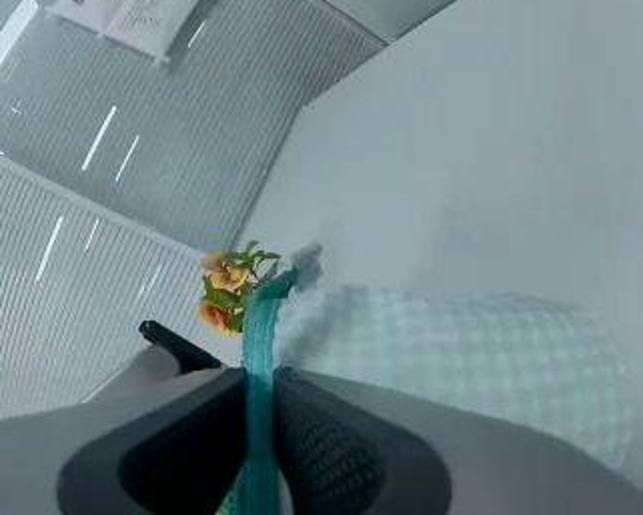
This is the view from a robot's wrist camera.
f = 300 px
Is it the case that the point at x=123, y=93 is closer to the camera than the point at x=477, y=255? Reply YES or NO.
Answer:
NO
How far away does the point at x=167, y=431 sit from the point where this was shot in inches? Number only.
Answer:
2.5
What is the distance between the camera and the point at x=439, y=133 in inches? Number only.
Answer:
12.7
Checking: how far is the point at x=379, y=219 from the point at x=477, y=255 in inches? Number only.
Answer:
5.8
